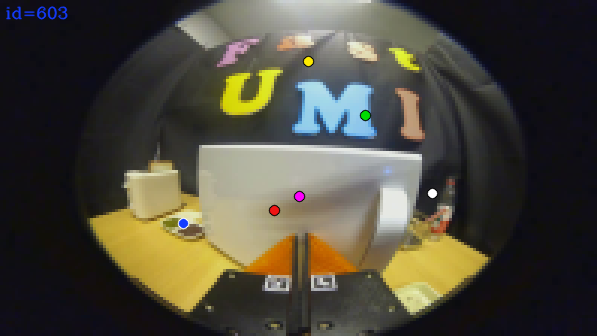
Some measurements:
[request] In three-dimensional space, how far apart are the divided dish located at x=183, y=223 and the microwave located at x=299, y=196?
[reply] 0.390 m
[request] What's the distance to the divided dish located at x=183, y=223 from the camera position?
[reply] 0.309 m
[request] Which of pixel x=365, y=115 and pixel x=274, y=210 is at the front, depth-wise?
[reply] pixel x=274, y=210
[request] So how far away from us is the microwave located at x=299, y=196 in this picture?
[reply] 0.148 m
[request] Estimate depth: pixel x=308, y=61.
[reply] 0.552 m
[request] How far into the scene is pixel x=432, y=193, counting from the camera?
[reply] 0.483 m
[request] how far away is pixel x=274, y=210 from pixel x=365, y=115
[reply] 0.569 m
